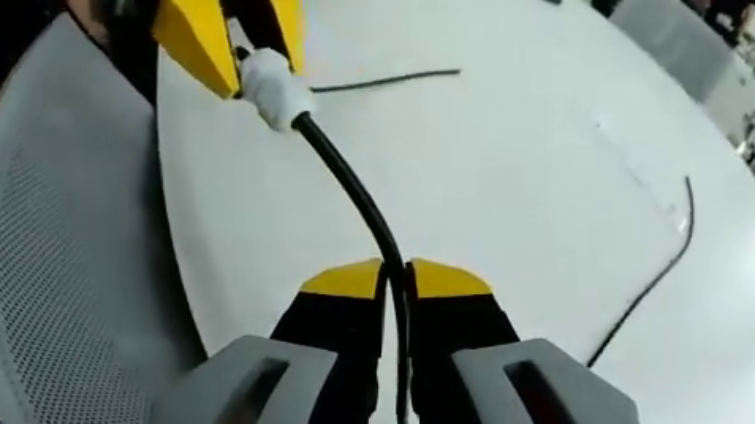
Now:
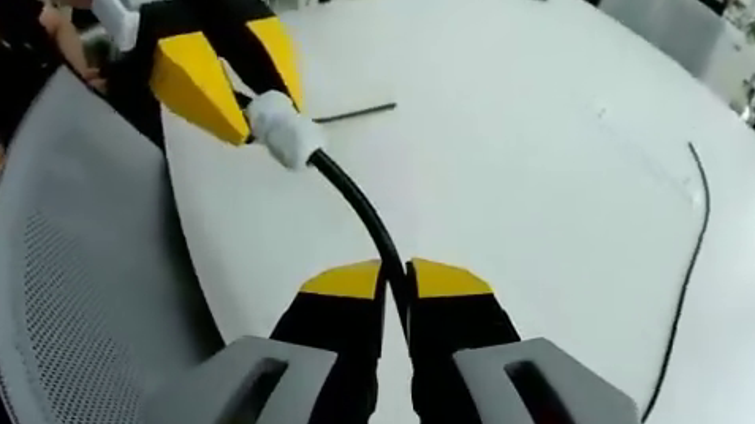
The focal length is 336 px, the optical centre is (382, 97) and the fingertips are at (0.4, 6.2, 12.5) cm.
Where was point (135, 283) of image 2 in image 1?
[109, 237]
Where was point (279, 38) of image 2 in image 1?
[289, 0]
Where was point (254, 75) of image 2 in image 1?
[257, 31]
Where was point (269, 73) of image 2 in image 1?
[273, 32]
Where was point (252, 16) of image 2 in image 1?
out of view
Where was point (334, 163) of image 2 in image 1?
[322, 133]
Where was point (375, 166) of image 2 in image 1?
[365, 142]
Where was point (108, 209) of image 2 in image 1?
[91, 159]
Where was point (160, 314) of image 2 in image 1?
[131, 271]
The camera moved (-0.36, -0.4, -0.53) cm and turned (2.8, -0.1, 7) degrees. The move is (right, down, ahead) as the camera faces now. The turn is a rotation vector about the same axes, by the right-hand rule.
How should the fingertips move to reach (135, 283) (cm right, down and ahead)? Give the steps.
In image 1: (109, 237)
Lens distortion: too large to triangulate
Depth by eye ≈ 18.9 cm
Right of the camera ≈ -20.6 cm
Down from the camera ≈ 15.5 cm
Offset = (right, down, depth) − fingertips = (-20.6, 15.5, 18.9) − (0.4, 6.2, 12.5) = (-21.0, 9.3, 6.4) cm
Is that point where the fingertips would close? no
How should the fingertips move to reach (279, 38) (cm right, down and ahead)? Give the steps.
In image 1: (289, 0)
Lens distortion: too large to triangulate
Depth by eye ≈ 14.0 cm
Right of the camera ≈ -4.5 cm
Down from the camera ≈ -2.6 cm
Offset = (right, down, depth) − fingertips = (-4.5, -2.6, 14.0) − (0.4, 6.2, 12.5) = (-4.9, -8.8, 1.5) cm
Is that point where the fingertips would close? no
